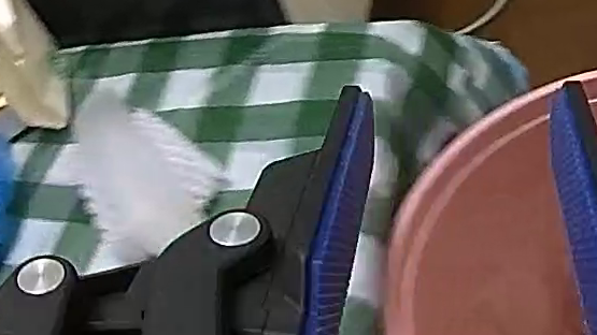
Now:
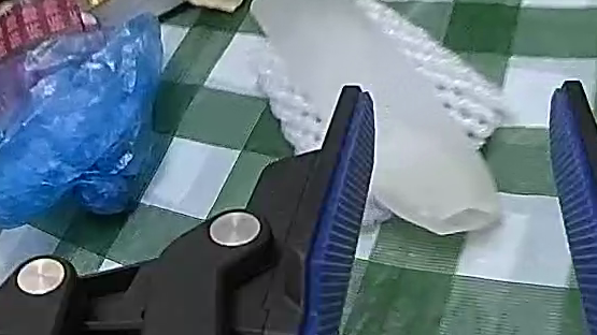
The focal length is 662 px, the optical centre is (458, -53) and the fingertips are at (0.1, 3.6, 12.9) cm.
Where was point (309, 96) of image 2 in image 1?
[98, 180]
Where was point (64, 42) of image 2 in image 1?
out of view
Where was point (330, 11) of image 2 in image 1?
[114, 122]
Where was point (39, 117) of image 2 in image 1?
out of view
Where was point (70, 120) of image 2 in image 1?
out of view
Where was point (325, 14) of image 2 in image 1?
[111, 125]
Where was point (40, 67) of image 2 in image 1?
out of view
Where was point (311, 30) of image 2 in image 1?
[103, 137]
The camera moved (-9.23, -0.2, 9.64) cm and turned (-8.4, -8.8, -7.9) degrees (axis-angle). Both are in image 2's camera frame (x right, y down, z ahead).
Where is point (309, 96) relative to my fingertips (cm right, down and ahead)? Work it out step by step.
Match in image 1: (98, 180)
Lens distortion: too large to triangulate
Estimated depth ≈ 21.8 cm
Right of the camera ≈ -5.1 cm
Down from the camera ≈ 5.1 cm
Offset = (right, down, depth) - fingertips = (-5.1, 5.1, 21.8) - (0.1, 3.6, 12.9) = (-5.2, 1.5, 8.9) cm
Would the fingertips close on that exact spot? no
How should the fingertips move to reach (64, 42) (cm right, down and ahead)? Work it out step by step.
Match in image 1: out of view, so can't triangulate
Estimated depth ≈ 23.5 cm
Right of the camera ≈ -16.2 cm
Down from the camera ≈ 3.9 cm
Offset = (right, down, depth) - fingertips = (-16.2, 3.9, 23.5) - (0.1, 3.6, 12.9) = (-16.3, 0.3, 10.6) cm
Would the fingertips close on that exact spot? no
